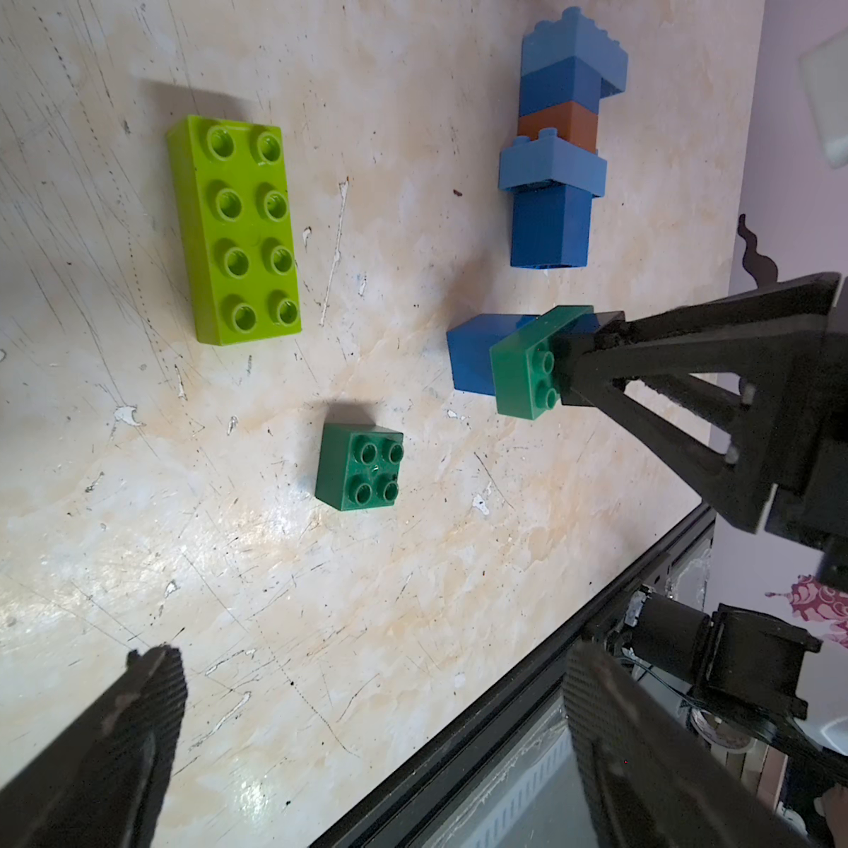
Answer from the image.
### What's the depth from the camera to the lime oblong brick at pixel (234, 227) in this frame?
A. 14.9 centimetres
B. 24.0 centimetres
A.

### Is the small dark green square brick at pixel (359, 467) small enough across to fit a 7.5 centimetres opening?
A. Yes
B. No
A.

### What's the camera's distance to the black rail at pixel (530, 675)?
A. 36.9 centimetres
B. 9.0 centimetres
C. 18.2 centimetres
A.

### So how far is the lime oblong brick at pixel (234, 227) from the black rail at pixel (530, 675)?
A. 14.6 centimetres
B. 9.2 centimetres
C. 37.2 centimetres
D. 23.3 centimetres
C.

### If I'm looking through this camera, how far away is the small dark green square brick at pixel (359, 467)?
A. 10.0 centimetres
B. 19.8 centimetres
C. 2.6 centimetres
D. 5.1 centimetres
B.

